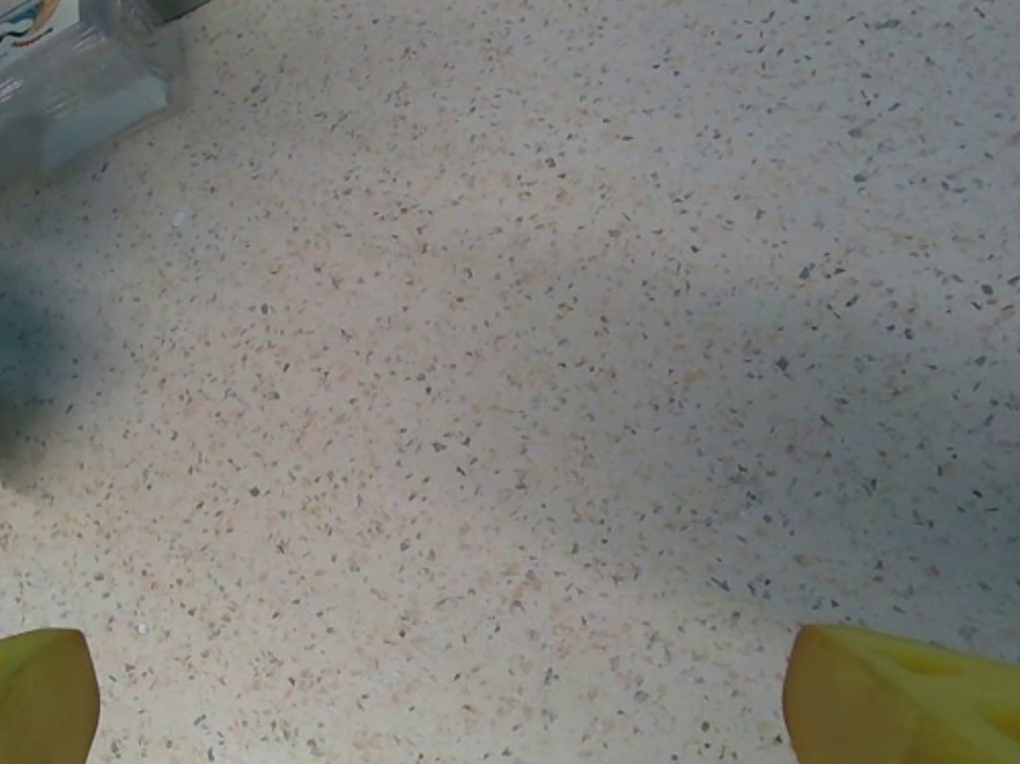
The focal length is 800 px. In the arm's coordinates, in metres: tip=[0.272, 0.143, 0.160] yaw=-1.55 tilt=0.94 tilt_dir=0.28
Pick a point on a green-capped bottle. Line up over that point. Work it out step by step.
Green-capped bottle: at (45, 78)
Spot straight below the gripper: (617, 710)
Offset right in the picture ~ -0.209 m
Offset up in the picture ~ 0.253 m
Picture right, in the arm's axes = (cos(yaw), sin(yaw)) = (cos(-1.55), sin(-1.55)) = (0.021, -1.000)
Picture up, in the arm's axes = (-sin(yaw), cos(yaw)) = (1.000, 0.021)
Move = offset right * picture right + offset up * picture up = -0.209 * (0.021, -1.000) + 0.253 * (1.000, 0.021) = (0.249, 0.214) m
New position = tip + move = (0.272, 0.143) + (0.249, 0.214) = (0.521, 0.357) m
Distance to move = sqrt(0.249**2 + 0.214**2) = 0.328 m
Lined up before the move (within 0.02 m)? 0.328 >= 0.02, so no
